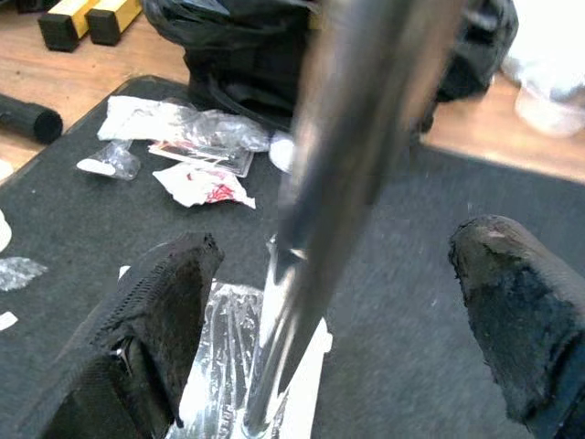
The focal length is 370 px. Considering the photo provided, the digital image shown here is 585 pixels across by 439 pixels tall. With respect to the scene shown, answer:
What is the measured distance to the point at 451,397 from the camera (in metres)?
0.35

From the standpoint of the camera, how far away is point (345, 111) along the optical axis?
6.1 centimetres

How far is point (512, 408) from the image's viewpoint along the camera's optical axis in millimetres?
73

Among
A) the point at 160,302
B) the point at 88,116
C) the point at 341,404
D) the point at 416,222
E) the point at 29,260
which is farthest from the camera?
the point at 88,116

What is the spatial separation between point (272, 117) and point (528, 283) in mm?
446

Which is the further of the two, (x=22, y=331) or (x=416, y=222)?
(x=416, y=222)

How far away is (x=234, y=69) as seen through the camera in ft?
1.43

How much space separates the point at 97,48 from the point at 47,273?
61.1 centimetres

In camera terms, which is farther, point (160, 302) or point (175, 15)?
point (175, 15)

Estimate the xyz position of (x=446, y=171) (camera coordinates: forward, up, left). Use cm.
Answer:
(60.3, 6.8, -24.9)

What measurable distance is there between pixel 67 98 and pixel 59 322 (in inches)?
18.36

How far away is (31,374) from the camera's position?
0.32 m

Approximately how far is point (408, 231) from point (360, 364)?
200mm

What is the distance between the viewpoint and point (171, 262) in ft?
0.26

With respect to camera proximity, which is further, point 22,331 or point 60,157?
point 60,157

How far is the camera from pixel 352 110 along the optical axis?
6.0 cm

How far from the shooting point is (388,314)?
0.41 m

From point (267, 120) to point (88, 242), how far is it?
26.2cm

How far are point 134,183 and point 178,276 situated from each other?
461 mm

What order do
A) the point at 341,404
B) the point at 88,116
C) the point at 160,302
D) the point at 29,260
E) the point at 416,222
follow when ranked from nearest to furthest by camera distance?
the point at 160,302, the point at 341,404, the point at 29,260, the point at 416,222, the point at 88,116

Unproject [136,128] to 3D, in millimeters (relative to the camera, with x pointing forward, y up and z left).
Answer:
(558, 128, 235)

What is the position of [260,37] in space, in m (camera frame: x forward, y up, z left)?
(0.394, 0.187, 0.035)

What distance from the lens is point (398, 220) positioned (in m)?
0.51
